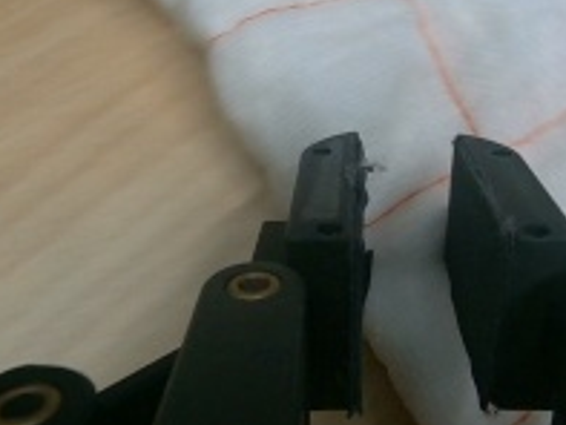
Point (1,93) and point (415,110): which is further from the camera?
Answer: Point (1,93).
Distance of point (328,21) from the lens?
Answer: 11.4 centimeters.
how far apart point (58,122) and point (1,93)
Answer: 1.5 centimeters.
